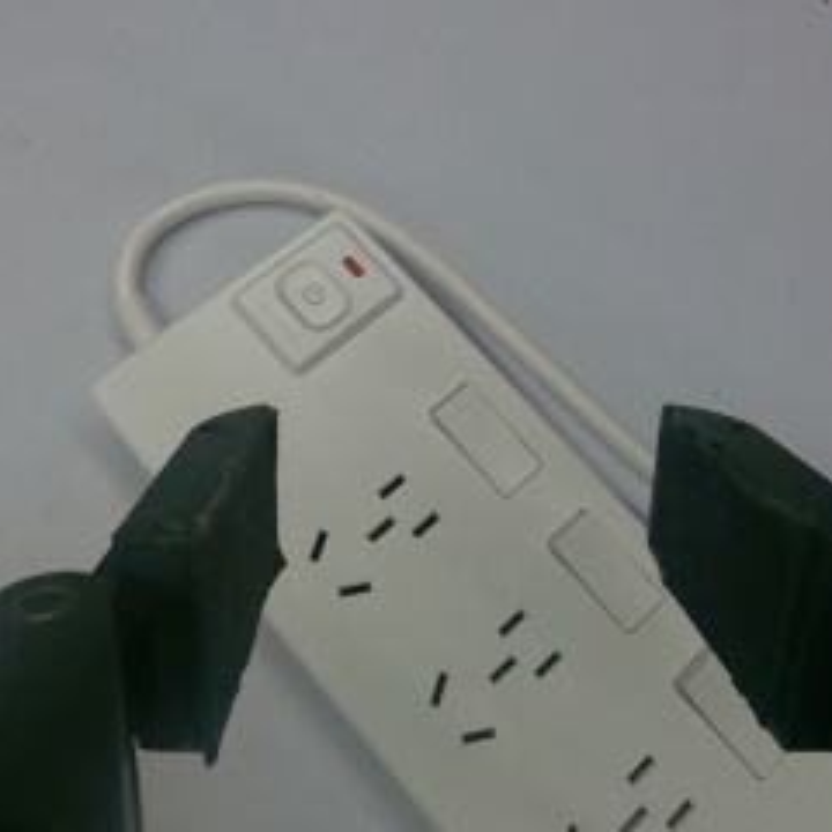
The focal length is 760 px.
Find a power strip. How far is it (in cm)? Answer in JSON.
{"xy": [483, 625], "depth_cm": 18.0}
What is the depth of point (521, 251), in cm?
23.7
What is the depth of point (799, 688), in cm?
7.2
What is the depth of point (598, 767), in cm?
17.3
